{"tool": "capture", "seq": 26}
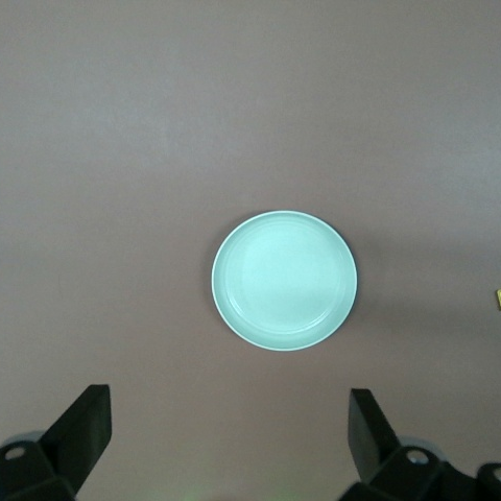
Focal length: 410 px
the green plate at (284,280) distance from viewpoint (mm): 577
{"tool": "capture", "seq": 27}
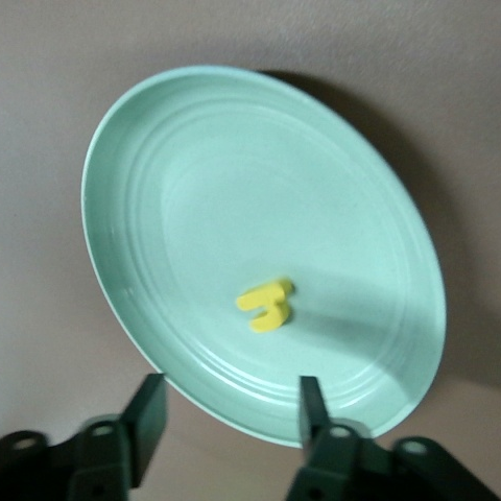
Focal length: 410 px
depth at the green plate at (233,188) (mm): 199
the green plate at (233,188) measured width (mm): 187
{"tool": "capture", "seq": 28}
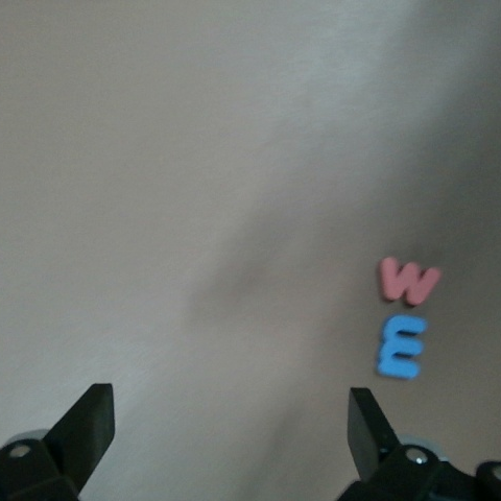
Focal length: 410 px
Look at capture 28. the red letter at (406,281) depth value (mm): 245
